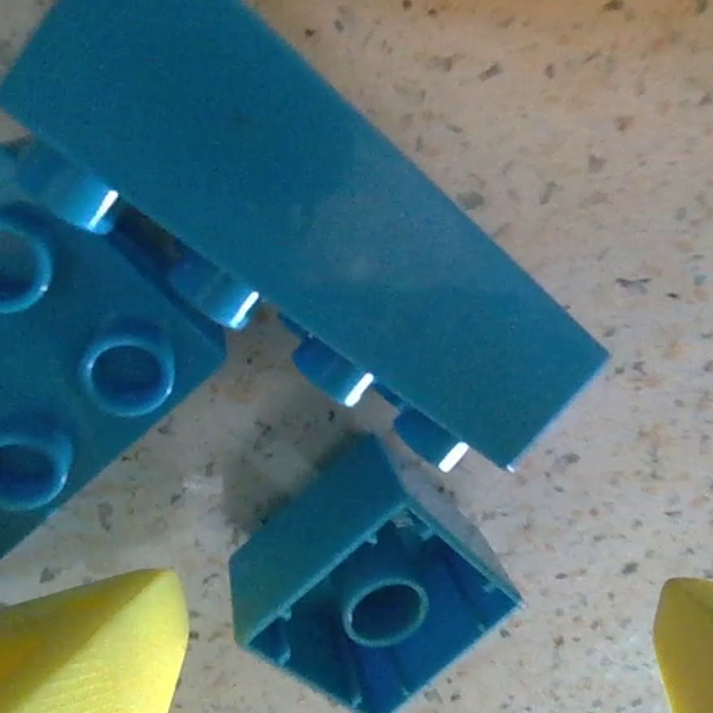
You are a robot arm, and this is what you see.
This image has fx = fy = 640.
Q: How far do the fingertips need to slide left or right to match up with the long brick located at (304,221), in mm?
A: Around 12 millimeters to the left.
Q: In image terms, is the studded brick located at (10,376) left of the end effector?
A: yes
